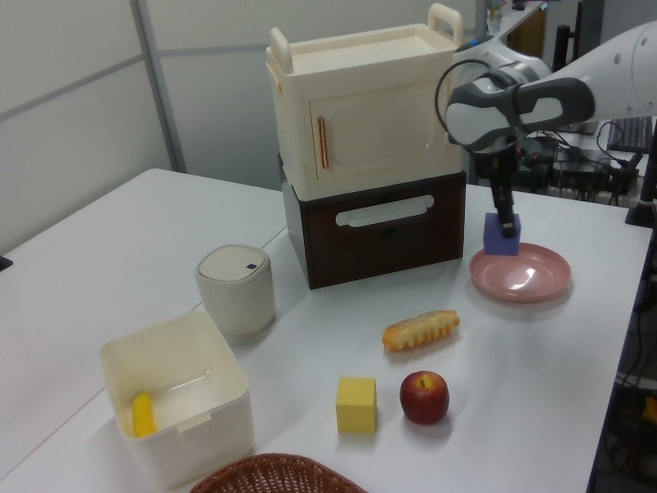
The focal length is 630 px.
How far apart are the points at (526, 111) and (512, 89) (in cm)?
4.1
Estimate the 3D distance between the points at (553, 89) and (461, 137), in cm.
18.0
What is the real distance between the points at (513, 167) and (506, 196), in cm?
5.5
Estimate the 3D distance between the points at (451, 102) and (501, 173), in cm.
20.8
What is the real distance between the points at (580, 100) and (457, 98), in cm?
20.4
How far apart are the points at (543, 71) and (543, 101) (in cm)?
16.1
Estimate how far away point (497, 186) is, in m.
1.104
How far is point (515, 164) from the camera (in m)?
1.097
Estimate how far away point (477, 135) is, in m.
0.923
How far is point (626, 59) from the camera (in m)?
0.730
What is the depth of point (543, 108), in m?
0.813
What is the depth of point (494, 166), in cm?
108.8
